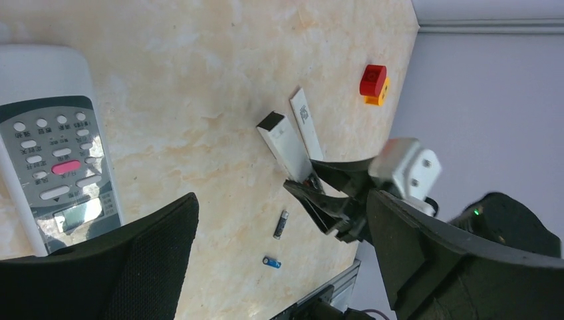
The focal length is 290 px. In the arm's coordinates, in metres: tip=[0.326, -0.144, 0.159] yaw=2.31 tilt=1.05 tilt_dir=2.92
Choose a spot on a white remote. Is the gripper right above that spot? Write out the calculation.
White remote: pixel (55, 163)
Going straight down, the gripper lands at: (138, 148)
Error right in the picture ~ -0.059 m
Error up in the picture ~ 0.009 m, ignoring height (the point only appears below the landing spot because of the viewpoint)
Picture right, in the arm's axes = (cos(yaw), sin(yaw)) = (cos(2.31), sin(2.31)) = (-0.674, 0.739)
Picture up, in the arm's axes = (-sin(yaw), cos(yaw)) = (-0.739, -0.674)
Move = error right * picture right + error up * picture up = -0.059 * (-0.674, 0.739) + 0.009 * (-0.739, -0.674) = (0.033, -0.050) m
Target = tip + move = (0.326, -0.144) + (0.033, -0.050) = (0.359, -0.194) m
Distance to move = sqrt(0.033**2 + (-0.050)**2) = 0.060 m
Lined up (within 0.02 m)? 0.060 >= 0.02, so no
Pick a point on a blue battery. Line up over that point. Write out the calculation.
Blue battery: pixel (269, 261)
Going straight down, the gripper lands at: (138, 148)
Error right in the picture ~ 0.162 m
Error up in the picture ~ -0.219 m
Picture right, in the arm's axes = (cos(yaw), sin(yaw)) = (cos(2.31), sin(2.31)) = (-0.674, 0.739)
Picture up, in the arm's axes = (-sin(yaw), cos(yaw)) = (-0.739, -0.674)
Move = error right * picture right + error up * picture up = 0.162 * (-0.674, 0.739) + (-0.219) * (-0.739, -0.674) = (0.053, 0.267) m
Target = tip + move = (0.326, -0.144) + (0.053, 0.267) = (0.379, 0.123) m
Distance to move = sqrt(0.053**2 + 0.267**2) = 0.272 m
Lined up already (within 0.02 m)? 0.272 >= 0.02, so no
